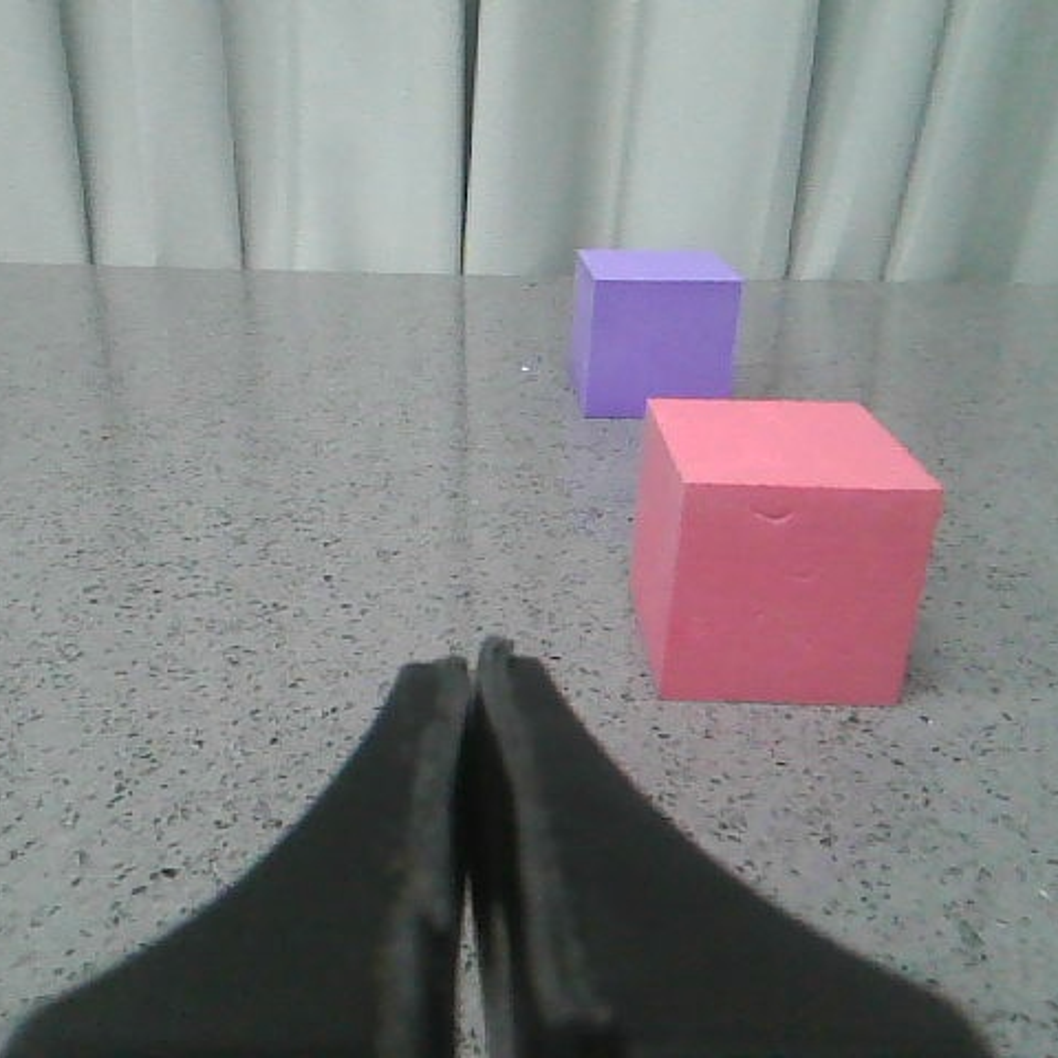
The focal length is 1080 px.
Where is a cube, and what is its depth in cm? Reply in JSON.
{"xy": [787, 516], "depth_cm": 24.9}
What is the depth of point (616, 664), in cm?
28.5
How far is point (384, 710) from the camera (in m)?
0.106
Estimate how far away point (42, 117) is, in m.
0.659
